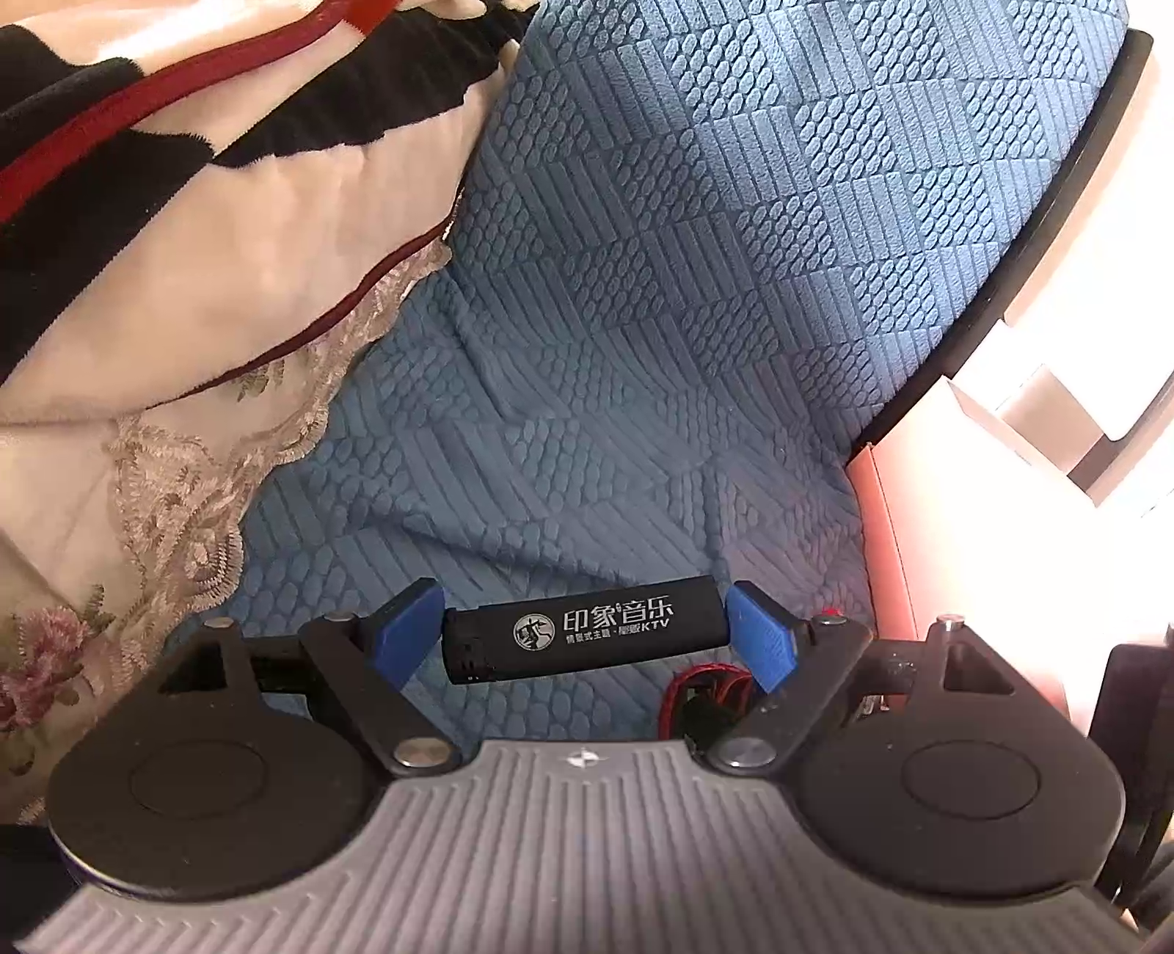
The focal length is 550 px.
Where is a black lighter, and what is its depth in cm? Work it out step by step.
Pixel: (588, 630)
Edge pixels: (578, 593), (588, 670)
Size in the image = sqrt((588 - 578)**2 + (670 - 593)**2) = 78 px
Physical size ~ 1.9 cm
Depth = focal length * physical size / size in the image = 550 * 1.9 / 78 = 13.4 cm
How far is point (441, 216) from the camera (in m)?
0.288
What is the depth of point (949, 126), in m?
0.249
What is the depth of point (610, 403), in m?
0.355
